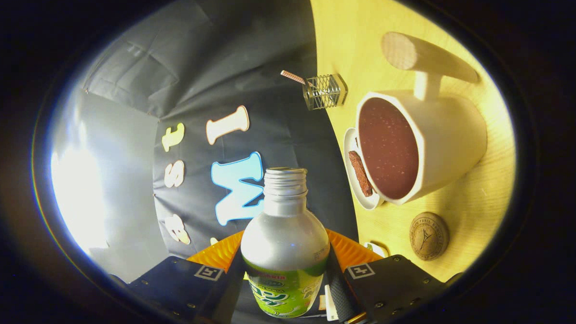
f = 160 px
Please tell me the depth of the surface at (213,179) as seen from the camera.
Answer: 0.704 meters.
Please tell me the depth of the bottle at pixel (284,248) as seen from the camera.
Answer: 0.082 meters.
Please tell me the depth of the surface at (308,268) as seen from the camera.
Answer: 0.080 meters.
Please tell me the depth of the surface at (356,260) as seen from the camera.
Answer: 0.076 meters.
Please tell me the depth of the surface at (257,80) as seen from the camera.
Answer: 0.753 meters.
Please tell me the depth of the surface at (240,98) as seen from the camera.
Answer: 0.781 meters.
